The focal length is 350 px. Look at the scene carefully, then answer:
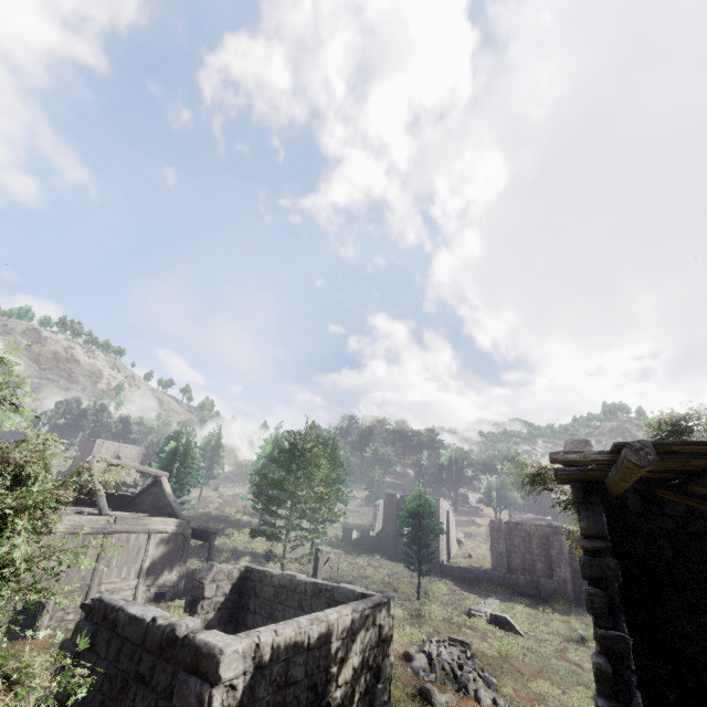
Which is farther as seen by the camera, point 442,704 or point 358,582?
point 358,582

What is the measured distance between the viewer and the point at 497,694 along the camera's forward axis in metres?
15.6

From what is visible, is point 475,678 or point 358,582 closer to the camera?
point 475,678

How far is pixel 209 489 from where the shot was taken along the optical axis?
2987 inches

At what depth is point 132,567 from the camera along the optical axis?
62.9 ft

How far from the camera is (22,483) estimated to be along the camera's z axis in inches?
371

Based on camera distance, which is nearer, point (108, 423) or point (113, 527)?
point (113, 527)

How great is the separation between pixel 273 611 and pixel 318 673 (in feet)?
16.2

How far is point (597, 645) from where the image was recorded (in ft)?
17.6

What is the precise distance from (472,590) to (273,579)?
1052 inches

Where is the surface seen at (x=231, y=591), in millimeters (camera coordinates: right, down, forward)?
(-4049, 7897, 11727)

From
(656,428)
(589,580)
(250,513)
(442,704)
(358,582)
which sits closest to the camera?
(589,580)

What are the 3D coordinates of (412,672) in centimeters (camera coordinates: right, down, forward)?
(258, 1392, 1545)

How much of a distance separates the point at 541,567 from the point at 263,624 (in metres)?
30.0

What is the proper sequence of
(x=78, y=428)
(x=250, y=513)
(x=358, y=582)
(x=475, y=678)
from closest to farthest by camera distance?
(x=475, y=678) → (x=358, y=582) → (x=250, y=513) → (x=78, y=428)

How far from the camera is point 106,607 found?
697 centimetres

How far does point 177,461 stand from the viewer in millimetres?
32969

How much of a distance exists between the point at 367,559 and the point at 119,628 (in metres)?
31.1

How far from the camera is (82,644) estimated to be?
2.85 metres

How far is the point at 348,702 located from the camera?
752 centimetres

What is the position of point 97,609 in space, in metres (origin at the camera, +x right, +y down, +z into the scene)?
(-5.12, 5.12, 7.08)

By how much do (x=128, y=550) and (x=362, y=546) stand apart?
990 inches

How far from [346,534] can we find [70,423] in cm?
6563
